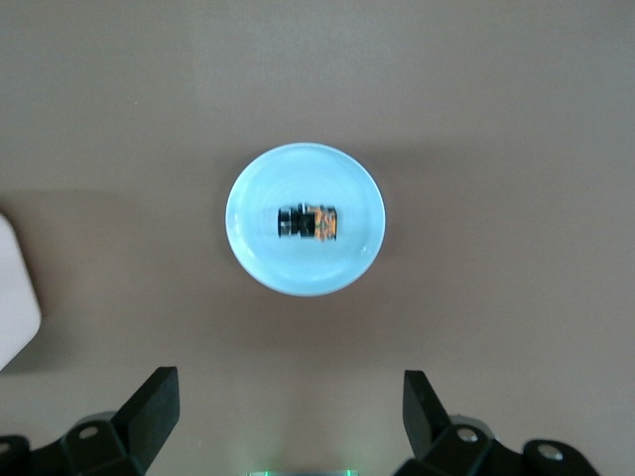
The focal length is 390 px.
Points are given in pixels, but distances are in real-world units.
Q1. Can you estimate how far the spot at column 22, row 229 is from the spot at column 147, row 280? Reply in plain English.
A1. A string stretched from the spot at column 147, row 280 to the spot at column 22, row 229 would measure 15.9 cm.

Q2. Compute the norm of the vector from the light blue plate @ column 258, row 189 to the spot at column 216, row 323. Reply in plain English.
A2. A string stretched from the light blue plate @ column 258, row 189 to the spot at column 216, row 323 would measure 19.4 cm.

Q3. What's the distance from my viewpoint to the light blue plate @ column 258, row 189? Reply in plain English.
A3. The light blue plate @ column 258, row 189 appears at a camera distance of 45.0 cm.

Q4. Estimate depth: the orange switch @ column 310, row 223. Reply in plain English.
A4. The orange switch @ column 310, row 223 sits 43.4 cm from the camera.

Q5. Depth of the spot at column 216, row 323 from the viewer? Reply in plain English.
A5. From the lens, the spot at column 216, row 323 is about 51.4 cm away.

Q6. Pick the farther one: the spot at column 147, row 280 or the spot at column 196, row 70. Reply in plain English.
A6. Depth comparison of the spot at column 147, row 280 and the spot at column 196, row 70: the farther is the spot at column 147, row 280.

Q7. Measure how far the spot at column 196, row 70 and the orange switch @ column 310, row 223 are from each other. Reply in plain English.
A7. The 3D distance between the spot at column 196, row 70 and the orange switch @ column 310, row 223 comes to 20.3 cm.

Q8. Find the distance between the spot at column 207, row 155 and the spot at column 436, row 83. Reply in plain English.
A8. The actual distance between the spot at column 207, row 155 and the spot at column 436, row 83 is close to 26.4 cm.

